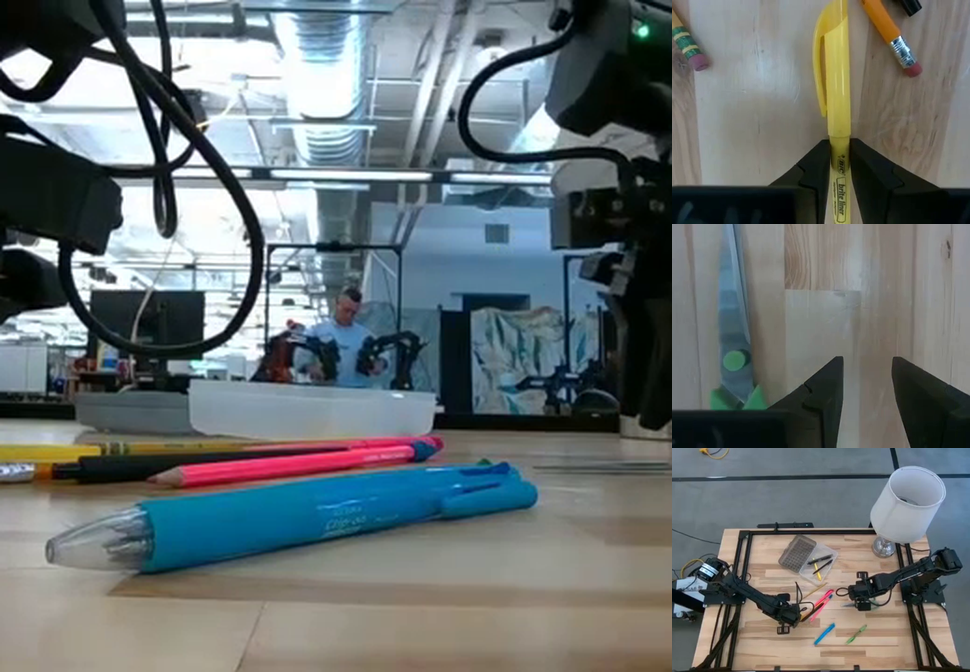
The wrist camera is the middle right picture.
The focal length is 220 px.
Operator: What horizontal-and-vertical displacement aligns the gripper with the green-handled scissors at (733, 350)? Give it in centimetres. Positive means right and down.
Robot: [-6.9, -0.6]
